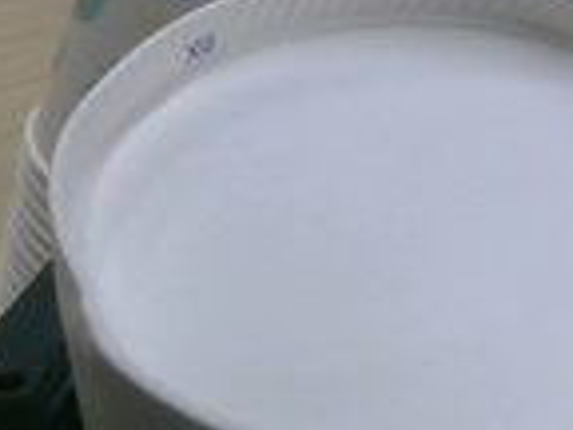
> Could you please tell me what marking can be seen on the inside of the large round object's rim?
There is a small, blurry blue marking that looks like a couple of printed characters.
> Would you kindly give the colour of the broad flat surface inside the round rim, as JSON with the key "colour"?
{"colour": "white"}
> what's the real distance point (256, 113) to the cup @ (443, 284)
3 cm.
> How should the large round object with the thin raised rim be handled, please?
Hold it gently by its side or rim, without squeezing hard, as its thin wall could bend or crease.
